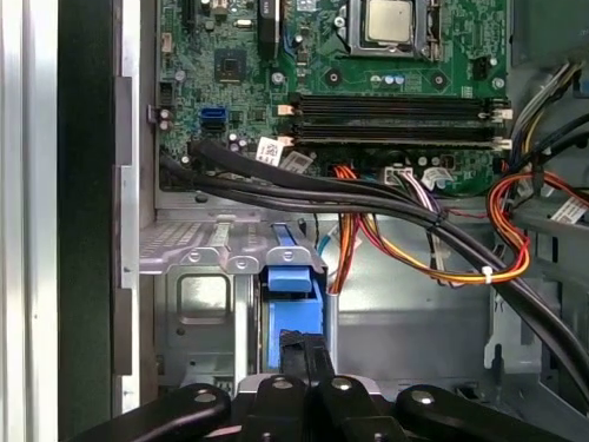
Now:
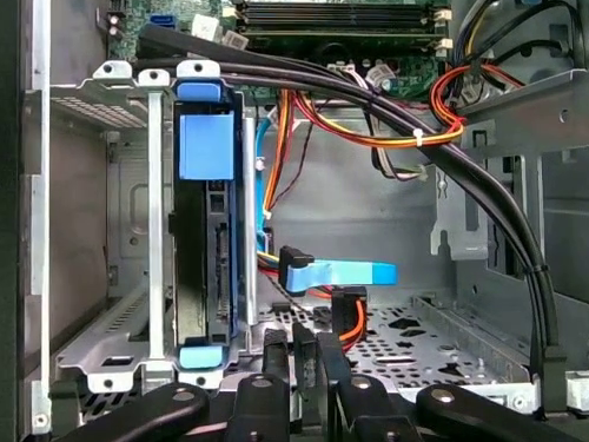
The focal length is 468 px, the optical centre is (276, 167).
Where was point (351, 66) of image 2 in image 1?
[409, 169]
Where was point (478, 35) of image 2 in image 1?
[536, 130]
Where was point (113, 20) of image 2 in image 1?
[164, 114]
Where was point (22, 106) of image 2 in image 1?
[113, 310]
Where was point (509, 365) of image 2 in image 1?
out of view
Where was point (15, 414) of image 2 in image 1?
out of view
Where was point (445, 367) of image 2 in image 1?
out of view
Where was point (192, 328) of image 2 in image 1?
out of view
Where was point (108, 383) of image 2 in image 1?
out of view
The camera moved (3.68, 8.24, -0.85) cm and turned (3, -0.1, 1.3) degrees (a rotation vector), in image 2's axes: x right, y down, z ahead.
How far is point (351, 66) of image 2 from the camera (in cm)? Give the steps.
In image 1: (409, 169)
Lens distortion: small
Without the rotation = (409, 169) rotated by (-3, 0.1, -1.3) degrees = (410, 191)
Parallax in y = 191 − 66 = 125 px
Pixels from centre = 191 − 167 = 24 px
Depth = (focal length × move down − pixels from centre × move ahead) ÷ parallax = (468 × 8.24 − 24 × (-0.85)) ÷ 125 = (3856.32 − (-20.4)) ÷ 125 = 3876.72 ÷ 125 = 31.0 cm
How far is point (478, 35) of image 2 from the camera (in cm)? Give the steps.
In image 1: (536, 130)
Lens distortion: small
Without the rotation = (536, 130) rotated by (-3, 0.1, -1.3) degrees = (536, 149)
Parallax in y = 149 − 35 = 114 px
Pixels from centre = 149 − 167 = -18 px
Depth = (focal length × move down − pixels from centre × move ahead) ÷ parallax = (468 × 8.24 − (-18) × (-0.85)) ÷ 114 = (3856.32 − 15.3) ÷ 114 = 3841.02 ÷ 114 = 33.7 cm
